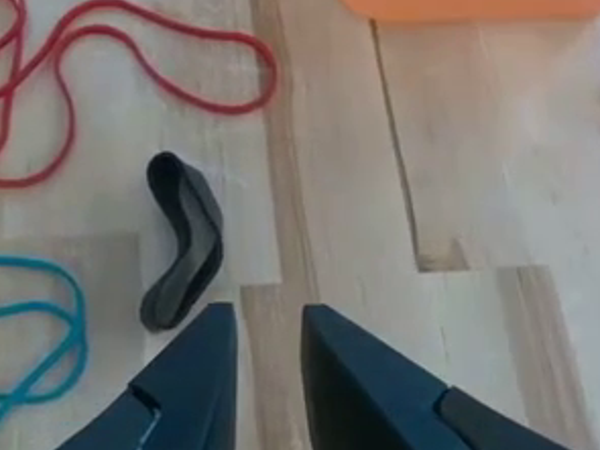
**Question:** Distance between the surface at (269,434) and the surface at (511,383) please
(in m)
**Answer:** 0.075

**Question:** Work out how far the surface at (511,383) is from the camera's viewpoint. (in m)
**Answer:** 0.208

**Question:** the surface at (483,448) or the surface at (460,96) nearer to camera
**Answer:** surface at (483,448)

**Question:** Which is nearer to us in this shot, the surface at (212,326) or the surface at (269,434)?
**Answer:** surface at (212,326)

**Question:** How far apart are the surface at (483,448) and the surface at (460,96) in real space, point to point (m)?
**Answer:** 0.195

